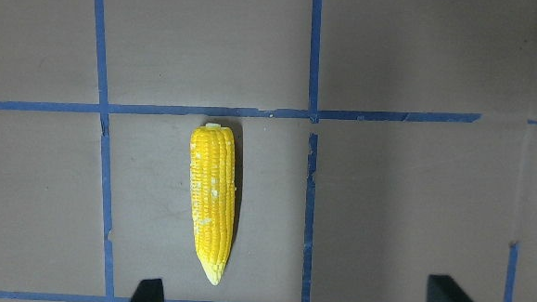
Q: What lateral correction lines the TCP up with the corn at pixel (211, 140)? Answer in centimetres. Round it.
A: left: 6cm
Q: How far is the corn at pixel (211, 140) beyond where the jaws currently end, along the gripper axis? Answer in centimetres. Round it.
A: 29cm
